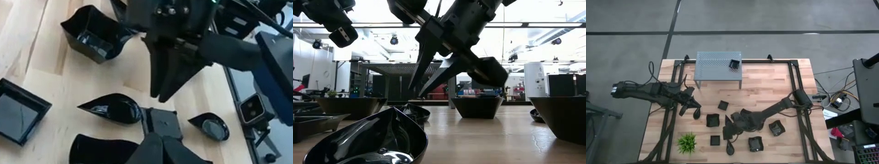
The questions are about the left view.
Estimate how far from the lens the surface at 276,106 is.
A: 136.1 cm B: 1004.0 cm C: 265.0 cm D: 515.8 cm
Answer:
A
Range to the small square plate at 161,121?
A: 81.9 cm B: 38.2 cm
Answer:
B
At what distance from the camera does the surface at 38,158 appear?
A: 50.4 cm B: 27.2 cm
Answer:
B
